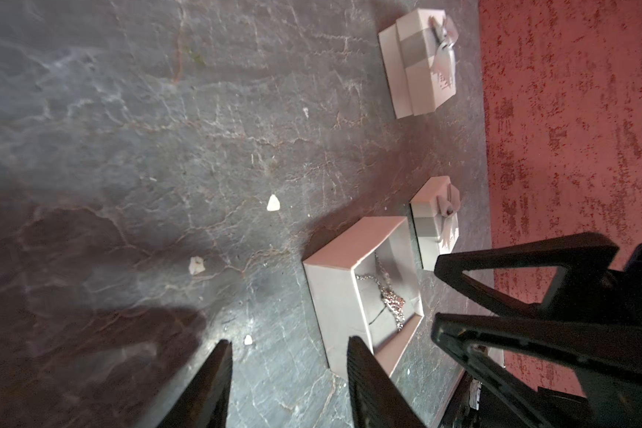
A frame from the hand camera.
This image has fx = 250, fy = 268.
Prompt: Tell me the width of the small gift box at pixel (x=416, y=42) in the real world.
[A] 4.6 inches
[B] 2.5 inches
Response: B

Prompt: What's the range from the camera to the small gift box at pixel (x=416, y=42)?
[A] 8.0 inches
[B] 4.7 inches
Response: A

